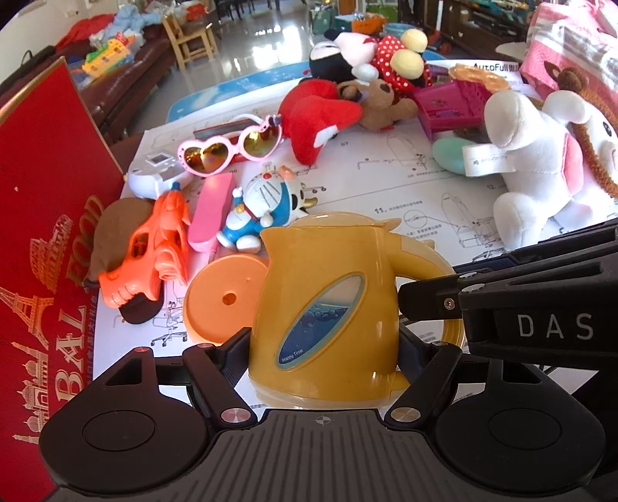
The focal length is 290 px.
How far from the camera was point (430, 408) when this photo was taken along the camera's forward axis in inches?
2.39

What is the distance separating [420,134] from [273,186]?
214mm

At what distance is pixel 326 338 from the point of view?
11.1cm

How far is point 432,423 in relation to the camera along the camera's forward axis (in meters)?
0.060

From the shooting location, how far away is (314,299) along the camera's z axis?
0.117 m

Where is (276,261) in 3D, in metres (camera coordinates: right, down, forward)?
(-0.020, 0.000, 0.131)

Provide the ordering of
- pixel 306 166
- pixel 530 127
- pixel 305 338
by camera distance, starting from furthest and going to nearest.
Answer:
pixel 306 166 → pixel 530 127 → pixel 305 338

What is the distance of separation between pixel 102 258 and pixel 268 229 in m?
0.217

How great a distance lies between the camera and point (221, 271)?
0.724ft

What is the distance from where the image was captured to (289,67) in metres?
0.484

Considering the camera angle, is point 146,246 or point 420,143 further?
point 420,143

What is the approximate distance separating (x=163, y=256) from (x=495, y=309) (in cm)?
24.5

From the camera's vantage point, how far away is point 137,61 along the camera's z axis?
51.58 inches

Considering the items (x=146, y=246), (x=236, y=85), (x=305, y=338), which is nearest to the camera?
(x=305, y=338)

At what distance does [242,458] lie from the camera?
45 mm

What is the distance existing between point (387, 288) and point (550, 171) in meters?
0.199

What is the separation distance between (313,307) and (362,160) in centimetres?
23.3

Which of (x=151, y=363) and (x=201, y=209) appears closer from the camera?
(x=151, y=363)

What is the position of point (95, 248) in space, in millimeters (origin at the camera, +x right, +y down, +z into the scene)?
(-237, -15, 235)

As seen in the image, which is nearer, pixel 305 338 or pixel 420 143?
pixel 305 338

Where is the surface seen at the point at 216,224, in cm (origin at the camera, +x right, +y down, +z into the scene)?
(-9.6, -3.5, 25.2)

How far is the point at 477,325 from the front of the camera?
2.96 inches

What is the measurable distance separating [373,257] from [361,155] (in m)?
0.220
